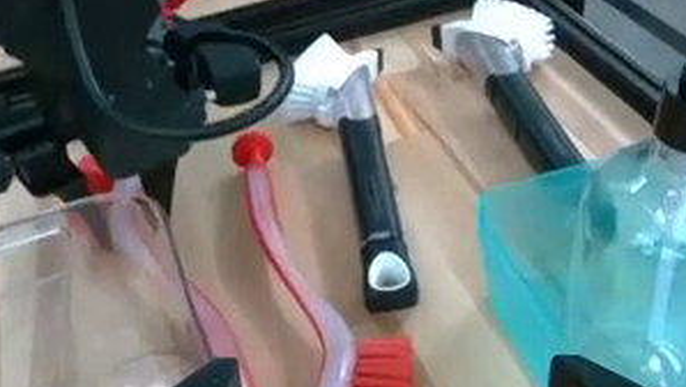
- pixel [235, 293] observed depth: 17.3in
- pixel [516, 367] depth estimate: 14.9in
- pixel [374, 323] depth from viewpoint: 16.2in
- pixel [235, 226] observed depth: 19.1in
